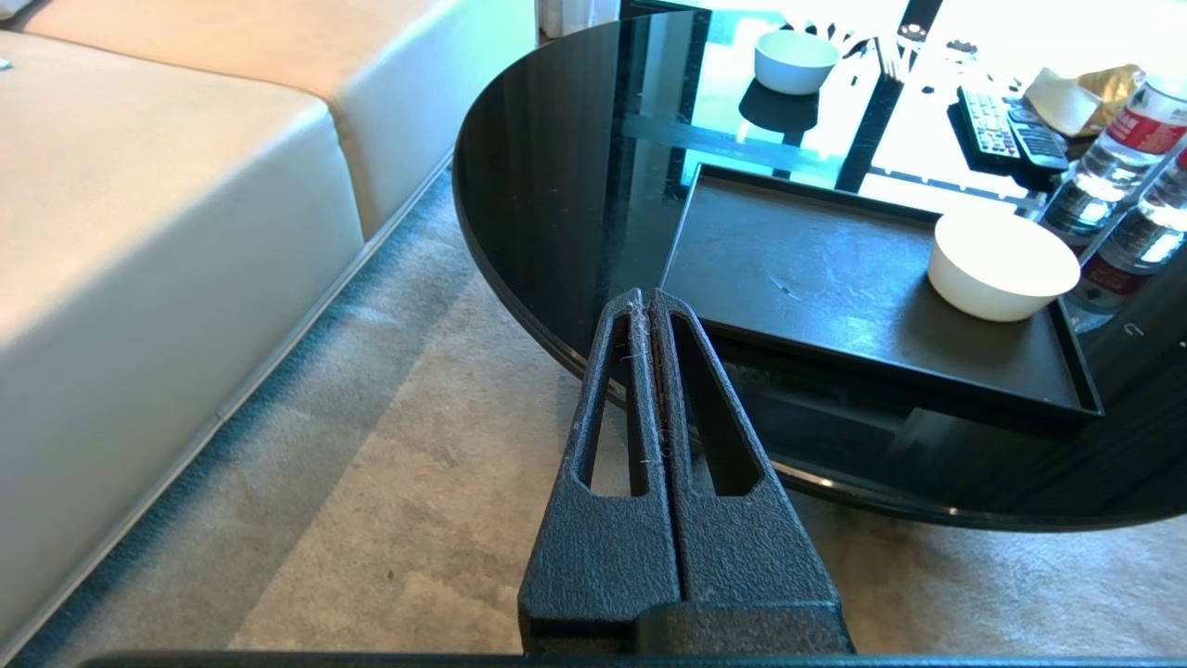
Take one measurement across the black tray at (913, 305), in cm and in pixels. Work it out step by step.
Physical size ~ 35.7 cm
Endpoints: (677, 236), (1082, 355)
Size in the image = sqrt((1082 - 677)**2 + (355 - 236)**2) = 422 px
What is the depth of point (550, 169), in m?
0.666
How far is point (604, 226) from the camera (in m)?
0.604
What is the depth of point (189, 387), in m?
0.708
